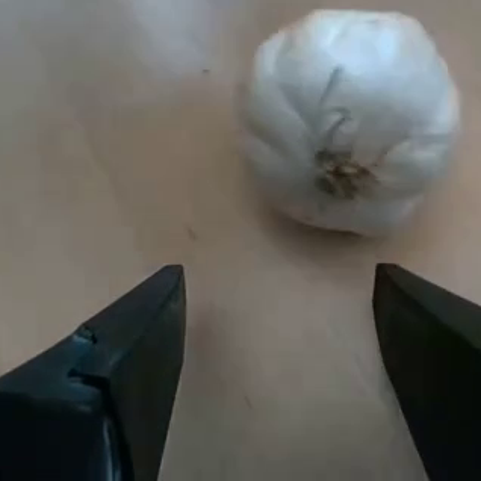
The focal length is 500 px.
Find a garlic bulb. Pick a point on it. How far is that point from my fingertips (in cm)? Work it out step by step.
Where the fingertips would meet: at (280, 295), depth ≈ 10.9 cm
Garlic bulb: at (353, 94), depth ≈ 8.5 cm
Forward = object depth − fingertip depth = 8.5 − 10.9 = -2.4 cm
Right of the fingertips ≈ 1.0 cm
Down from the fingertips ≈ -3.9 cm
Total distance = √(forward² + right² + down²) = √((-2.4)² + 1.0² + (-3.9)²) = 4.7 cm
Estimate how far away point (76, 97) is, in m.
0.169
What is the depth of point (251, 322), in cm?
11.4
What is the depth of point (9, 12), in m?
0.206
